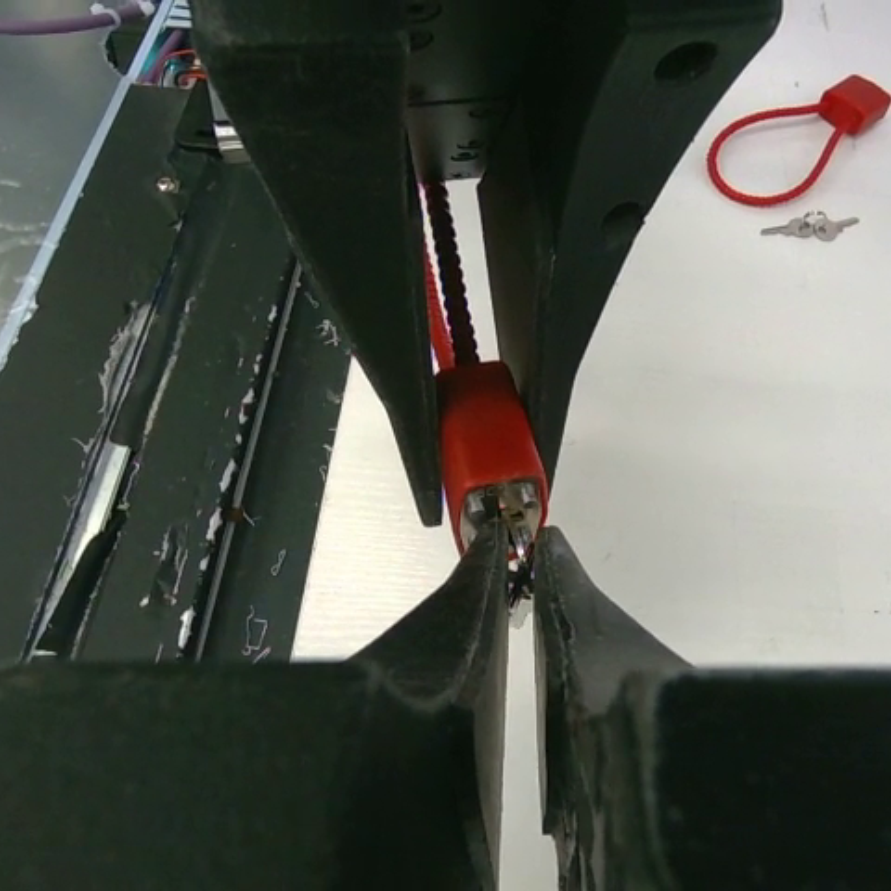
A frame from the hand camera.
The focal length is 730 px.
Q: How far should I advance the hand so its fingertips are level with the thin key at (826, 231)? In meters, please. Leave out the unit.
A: 0.296
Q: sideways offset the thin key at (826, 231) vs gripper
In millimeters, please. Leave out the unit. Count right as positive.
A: +178
